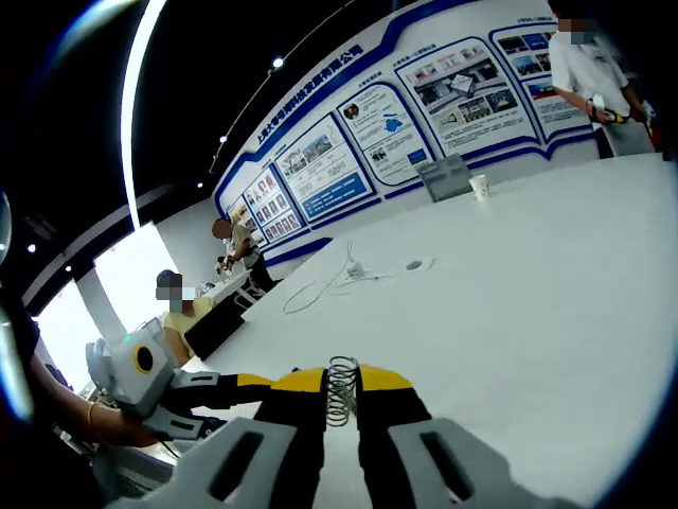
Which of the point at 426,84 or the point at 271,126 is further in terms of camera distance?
the point at 271,126

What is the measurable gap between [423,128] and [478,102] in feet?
2.018

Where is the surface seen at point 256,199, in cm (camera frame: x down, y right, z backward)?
(-106.8, -147.1, -351.2)

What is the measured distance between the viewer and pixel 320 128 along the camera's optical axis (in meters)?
2.242

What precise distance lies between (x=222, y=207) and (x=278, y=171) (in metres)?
2.183

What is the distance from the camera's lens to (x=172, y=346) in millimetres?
855

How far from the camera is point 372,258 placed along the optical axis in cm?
70.5

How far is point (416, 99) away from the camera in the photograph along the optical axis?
5.094 ft

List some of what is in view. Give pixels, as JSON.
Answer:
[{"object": "spring", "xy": [339, 391]}]

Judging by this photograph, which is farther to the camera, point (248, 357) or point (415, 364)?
point (248, 357)

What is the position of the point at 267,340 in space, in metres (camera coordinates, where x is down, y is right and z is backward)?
(0.200, -0.192, -0.521)

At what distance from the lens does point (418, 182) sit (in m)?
2.040

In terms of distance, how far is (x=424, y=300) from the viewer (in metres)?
0.370

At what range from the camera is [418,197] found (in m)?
2.127

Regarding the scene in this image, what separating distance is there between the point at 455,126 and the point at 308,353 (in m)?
2.077

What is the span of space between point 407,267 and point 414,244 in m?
0.139

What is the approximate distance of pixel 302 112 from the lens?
7.275 feet

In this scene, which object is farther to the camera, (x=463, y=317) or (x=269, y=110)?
(x=269, y=110)
